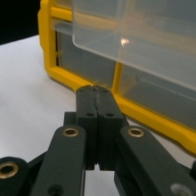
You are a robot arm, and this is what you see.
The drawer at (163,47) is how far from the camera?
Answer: ~19.3 cm.
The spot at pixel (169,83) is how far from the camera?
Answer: ~21.8 cm.
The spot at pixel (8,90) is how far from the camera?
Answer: ~29.7 cm.
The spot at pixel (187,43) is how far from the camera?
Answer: ~17.8 cm.
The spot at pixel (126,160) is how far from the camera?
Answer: ~7.0 cm.
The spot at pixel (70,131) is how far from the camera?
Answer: ~7.6 cm.
